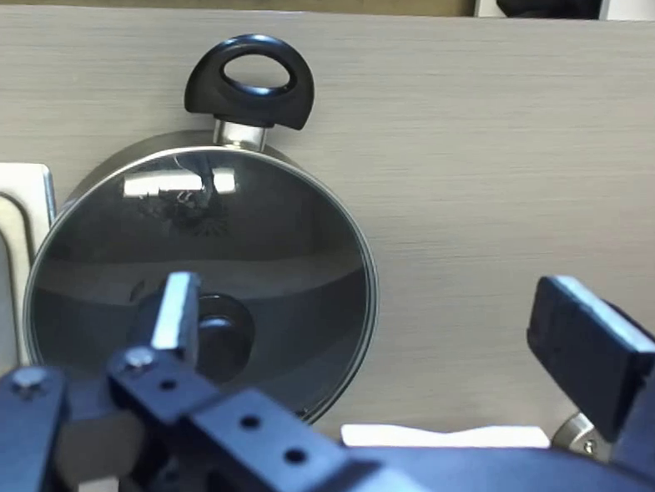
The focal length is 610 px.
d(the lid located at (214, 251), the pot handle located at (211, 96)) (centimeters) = 11.2
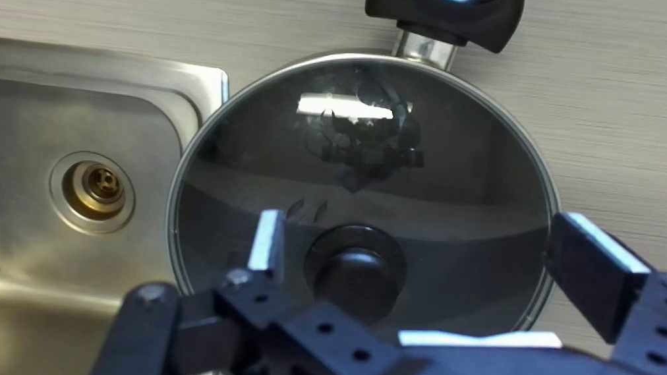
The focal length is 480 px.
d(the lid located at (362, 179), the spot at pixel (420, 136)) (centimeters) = 4.8
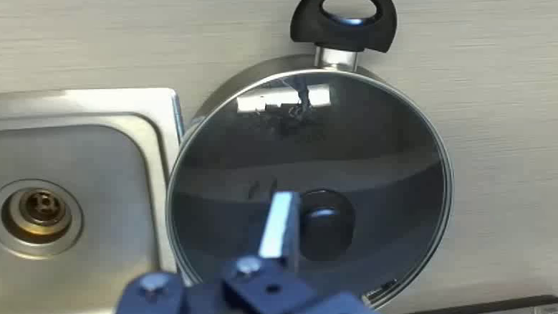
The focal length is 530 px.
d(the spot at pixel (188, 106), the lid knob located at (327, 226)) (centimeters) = 19.6
